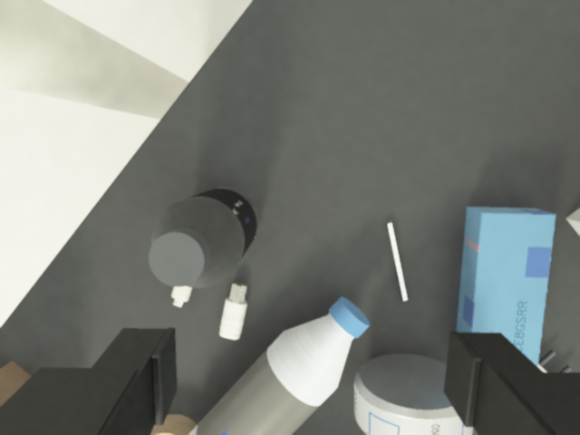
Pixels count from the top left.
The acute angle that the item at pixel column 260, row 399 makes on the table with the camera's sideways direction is 49 degrees.
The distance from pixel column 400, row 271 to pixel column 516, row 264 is 8.3 centimeters.
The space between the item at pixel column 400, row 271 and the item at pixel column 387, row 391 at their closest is 4.6 centimeters.
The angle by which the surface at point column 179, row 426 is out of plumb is 0 degrees.
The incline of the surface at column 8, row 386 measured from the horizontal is 90 degrees.
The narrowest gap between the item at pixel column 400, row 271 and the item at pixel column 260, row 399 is 3.6 centimeters.
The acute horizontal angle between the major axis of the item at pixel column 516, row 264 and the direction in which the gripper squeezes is 90 degrees.
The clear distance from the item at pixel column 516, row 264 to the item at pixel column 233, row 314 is 17.4 centimeters.
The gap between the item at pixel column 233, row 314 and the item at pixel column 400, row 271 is 12.1 centimeters.
